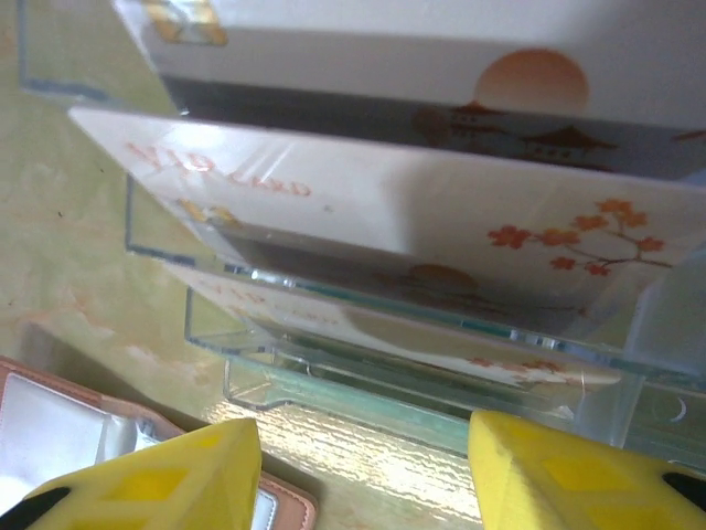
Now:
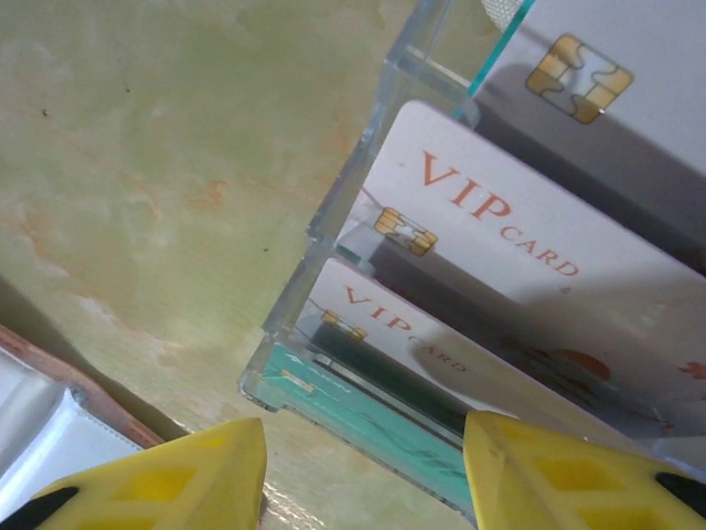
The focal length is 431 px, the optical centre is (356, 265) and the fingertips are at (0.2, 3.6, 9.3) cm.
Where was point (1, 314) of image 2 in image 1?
[79, 376]
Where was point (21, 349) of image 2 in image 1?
[97, 400]
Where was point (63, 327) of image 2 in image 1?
[124, 375]
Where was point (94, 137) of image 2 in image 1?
[94, 217]
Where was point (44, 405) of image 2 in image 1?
[127, 441]
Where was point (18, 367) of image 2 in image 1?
[98, 414]
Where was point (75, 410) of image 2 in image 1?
[145, 439]
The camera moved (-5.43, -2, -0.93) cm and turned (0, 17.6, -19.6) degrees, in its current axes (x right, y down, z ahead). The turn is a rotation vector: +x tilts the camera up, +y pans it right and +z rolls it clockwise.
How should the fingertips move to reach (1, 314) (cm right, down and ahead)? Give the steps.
Match in image 1: (79, 376)
Lens distortion: small
Corrected for the turn = (79, 376) rotated by (0, -17.6, 19.6) degrees = (-194, 253)
Parallax in x = -194 − 1 = -195 px
Pixels from centre = -194 − 356 = -550 px
Depth = (focal length × move right − pixels from centre × move ahead) / parallax = (431 × (-5.43) − (-550) × (-0.93)) / (-195) = (-2340.33 − 511.5) / (-195) = -2851.83 / (-195) = 14.6 cm
Right of the camera ≈ -12.2 cm
Down from the camera ≈ 1.7 cm
From the fingertips = (right, down, depth) − fingertips = (-12.2, 1.7, 14.6) − (0.2, 3.6, 9.3) = (-12.4, -1.9, 5.3) cm
If I closed now, would that point be between the fingertips? no
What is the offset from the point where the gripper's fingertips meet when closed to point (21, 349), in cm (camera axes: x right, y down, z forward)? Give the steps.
Match in image 1: (97, 400)
Lens distortion: small
Corrected for the turn = (97, 400) rotated by (0, -17.6, 19.6) degrees = (-177, 291)
Parallax in x = -177 − 21 = -198 px
Pixels from centre = -177 − 356 = -533 px
Depth = (focal length × move right − pixels from centre × move ahead) / parallax = (431 × (-5.43) − (-533) × (-0.93)) / (-198) = (-2340.33 − 495.69) / (-198) = -2836.02 / (-198) = 14.3 cm
Right of the camera ≈ -11.3 cm
Down from the camera ≈ 2.8 cm
From the fingertips = (right, down, depth) − fingertips = (-11.3, 2.8, 14.3) − (0.2, 3.6, 9.3) = (-11.5, -0.8, 5.0) cm
If I closed now, would that point be between the fingertips? no
